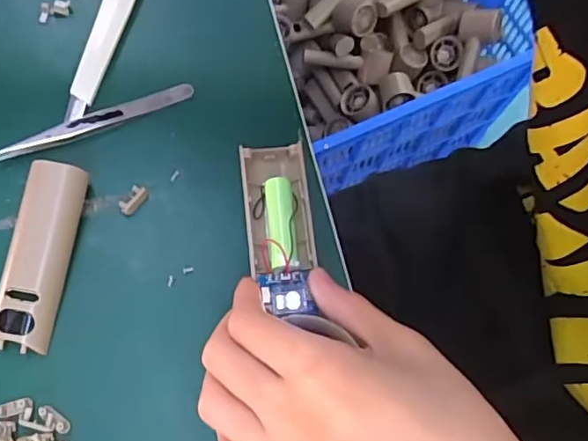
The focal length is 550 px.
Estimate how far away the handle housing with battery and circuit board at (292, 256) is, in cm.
28.2
